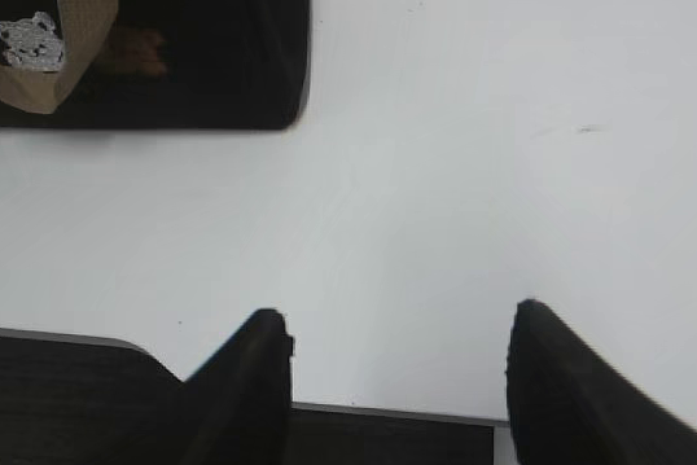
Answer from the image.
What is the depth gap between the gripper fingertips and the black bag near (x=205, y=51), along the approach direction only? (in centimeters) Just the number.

24.0

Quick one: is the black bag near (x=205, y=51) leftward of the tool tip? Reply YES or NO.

YES

